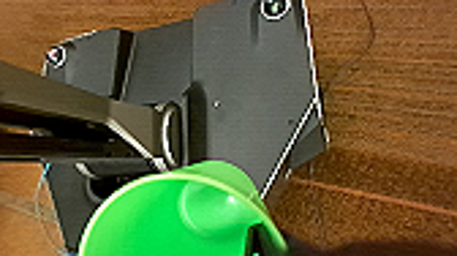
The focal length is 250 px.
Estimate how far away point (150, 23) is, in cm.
89.7
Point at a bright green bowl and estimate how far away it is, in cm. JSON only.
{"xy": [180, 213], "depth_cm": 17.9}
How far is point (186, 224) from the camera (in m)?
0.178
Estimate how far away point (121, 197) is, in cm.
13.2
